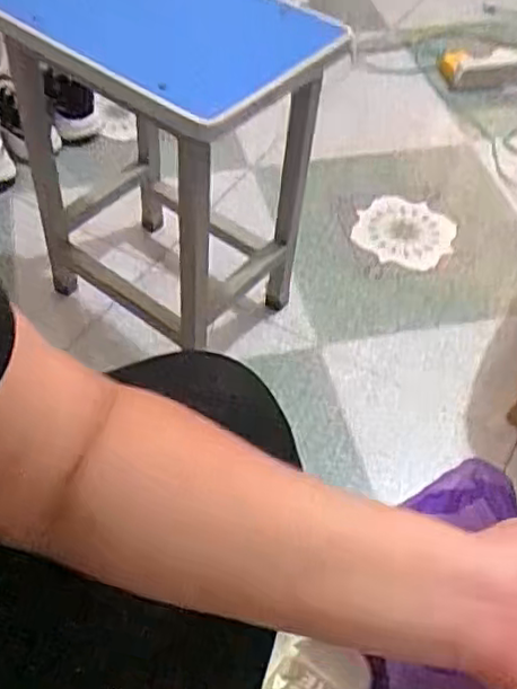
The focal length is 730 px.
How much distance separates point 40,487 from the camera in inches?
13.19

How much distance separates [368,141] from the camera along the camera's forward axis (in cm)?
134.7

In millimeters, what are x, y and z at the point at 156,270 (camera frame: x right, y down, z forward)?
(-164, -119, 1164)

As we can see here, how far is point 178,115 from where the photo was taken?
2.281ft

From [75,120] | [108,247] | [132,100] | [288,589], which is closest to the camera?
[288,589]

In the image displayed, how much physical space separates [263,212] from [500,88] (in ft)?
1.813

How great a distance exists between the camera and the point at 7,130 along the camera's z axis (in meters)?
1.294

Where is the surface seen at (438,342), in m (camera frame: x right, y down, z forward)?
(0.261, -0.003, 1.075)

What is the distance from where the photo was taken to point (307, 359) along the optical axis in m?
1.073

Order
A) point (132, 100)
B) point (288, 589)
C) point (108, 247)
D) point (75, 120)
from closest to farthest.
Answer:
point (288, 589) → point (132, 100) → point (108, 247) → point (75, 120)

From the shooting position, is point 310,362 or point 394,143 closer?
point 310,362

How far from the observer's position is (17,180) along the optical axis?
128.8 cm

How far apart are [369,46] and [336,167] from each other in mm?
435

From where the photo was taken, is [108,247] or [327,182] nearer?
[108,247]

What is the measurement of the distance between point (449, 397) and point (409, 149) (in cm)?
50.9

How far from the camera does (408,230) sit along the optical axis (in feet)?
4.043

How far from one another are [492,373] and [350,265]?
0.968 ft

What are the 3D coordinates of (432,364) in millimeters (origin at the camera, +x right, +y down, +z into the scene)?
(248, 29, 1050)

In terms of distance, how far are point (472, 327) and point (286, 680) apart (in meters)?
0.602

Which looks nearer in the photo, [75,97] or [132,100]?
[132,100]

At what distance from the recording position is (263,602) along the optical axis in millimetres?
332

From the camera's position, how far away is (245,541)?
33.0 cm

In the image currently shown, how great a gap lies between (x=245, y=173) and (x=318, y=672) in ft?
2.917
